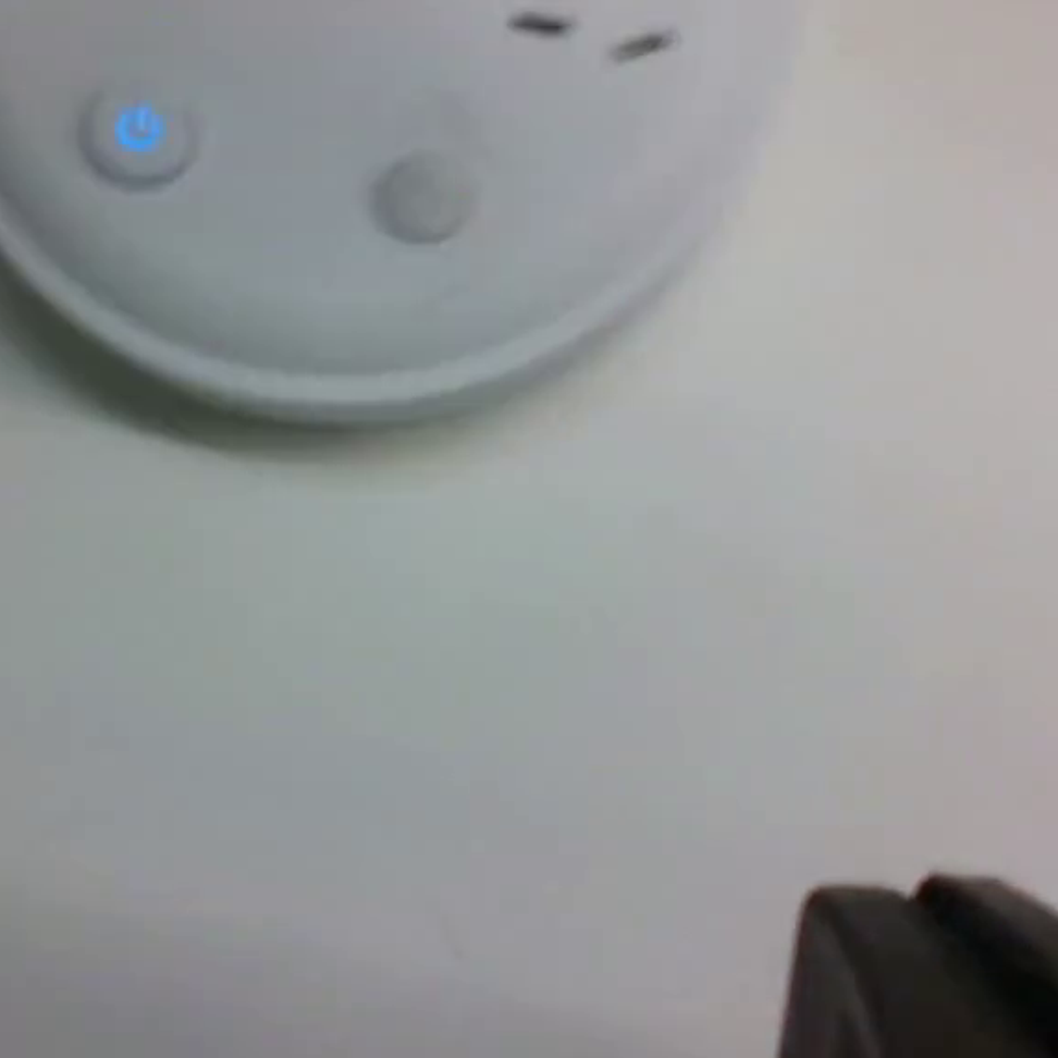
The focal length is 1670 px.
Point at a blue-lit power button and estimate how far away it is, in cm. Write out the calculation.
Position in the image: (135, 130)
Opposite edges: (84, 136), (194, 149)
Apparent size = sqrt((194 - 84)**2 + (149 - 136)**2) = 111 px
Actual size ~ 1.6 cm
Depth = focal length * actual size / apparent size = 1670 * 1.6 / 111 = 24.1 cm
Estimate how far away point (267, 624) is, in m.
0.269
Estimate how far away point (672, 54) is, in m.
0.242
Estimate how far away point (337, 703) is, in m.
0.266
